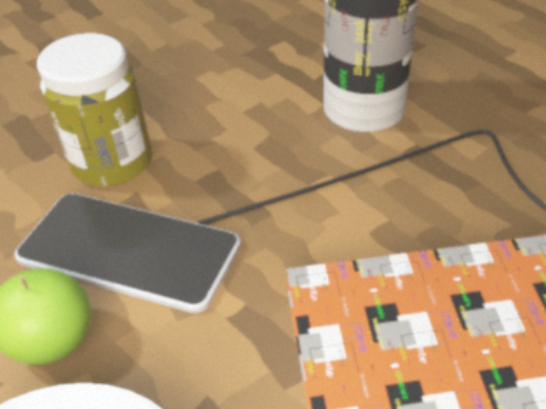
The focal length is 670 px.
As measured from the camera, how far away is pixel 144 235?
0.50 meters

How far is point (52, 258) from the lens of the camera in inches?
19.32

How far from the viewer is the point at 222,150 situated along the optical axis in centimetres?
58.0

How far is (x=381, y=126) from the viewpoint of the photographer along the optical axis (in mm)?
588

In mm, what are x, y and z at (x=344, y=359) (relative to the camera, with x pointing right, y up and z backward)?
(44, -94, -400)

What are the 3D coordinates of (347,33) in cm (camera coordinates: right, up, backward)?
(5.9, 13.6, -52.9)

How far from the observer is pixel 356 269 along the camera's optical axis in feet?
1.47

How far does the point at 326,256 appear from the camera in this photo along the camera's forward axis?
0.49m

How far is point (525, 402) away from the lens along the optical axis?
14.66 inches

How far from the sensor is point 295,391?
41.3 centimetres

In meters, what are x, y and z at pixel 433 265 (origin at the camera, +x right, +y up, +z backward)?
(0.110, -0.042, -0.448)

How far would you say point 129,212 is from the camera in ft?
1.71
